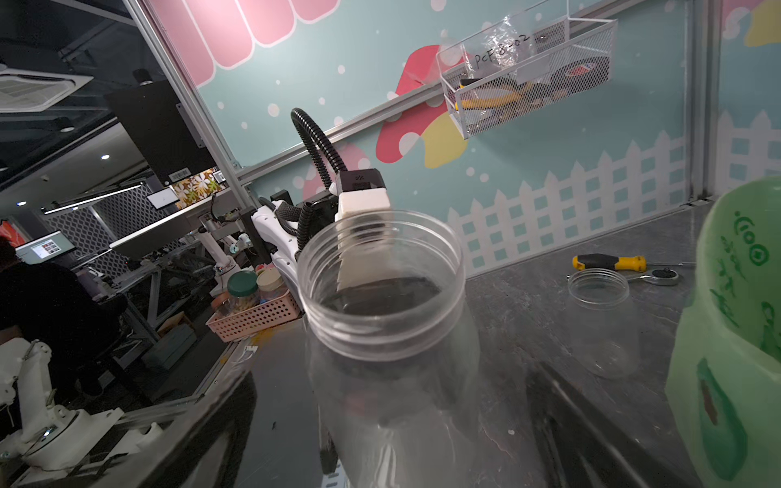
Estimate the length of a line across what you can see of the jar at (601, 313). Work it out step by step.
Physical span: about 13.8 cm
Edge pixels: (599, 269), (604, 376)
Span in the image = sqrt((604 - 599)^2 + (376 - 269)^2) = 107 px
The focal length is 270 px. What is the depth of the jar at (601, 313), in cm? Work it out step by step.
Depth = focal length * physical span / span in the image = 270 * 13.8 / 107 = 34.8 cm
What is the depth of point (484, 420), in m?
0.39
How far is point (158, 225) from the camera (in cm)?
74.6
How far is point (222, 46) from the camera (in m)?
0.60
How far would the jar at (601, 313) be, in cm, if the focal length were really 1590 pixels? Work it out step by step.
Depth = focal length * physical span / span in the image = 1590 * 13.8 / 107 = 205.1 cm
